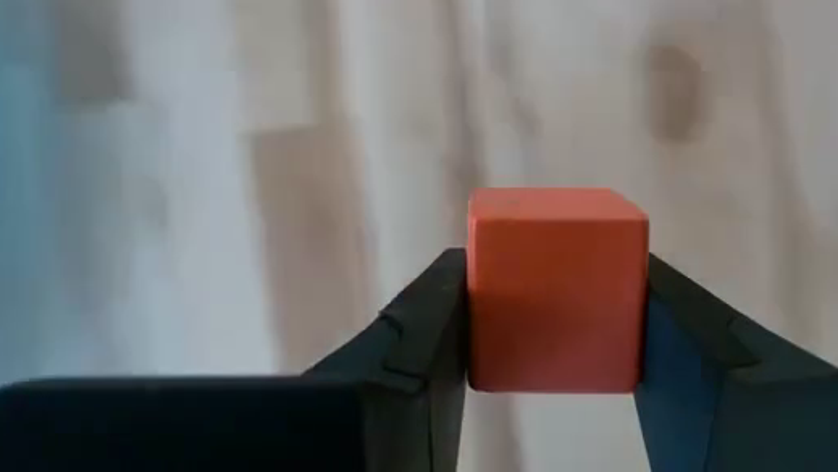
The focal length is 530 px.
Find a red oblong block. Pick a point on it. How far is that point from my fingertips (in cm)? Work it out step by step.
Where the fingertips would meet: pixel (545, 277), depth ≈ 11.0 cm
Red oblong block: pixel (556, 254), depth ≈ 8.2 cm
Ahead = object depth − fingertip depth = 8.2 − 11.0 = -2.8 cm
Right of the fingertips ≈ -0.1 cm
Down from the fingertips ≈ -0.8 cm
Straight-line distance = √(ahead² + right² + down²) = √((-2.8)² + (-0.1)² + (-0.8)²) = 2.9 cm
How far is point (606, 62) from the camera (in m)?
0.166
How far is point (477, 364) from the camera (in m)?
0.086
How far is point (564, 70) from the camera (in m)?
0.169
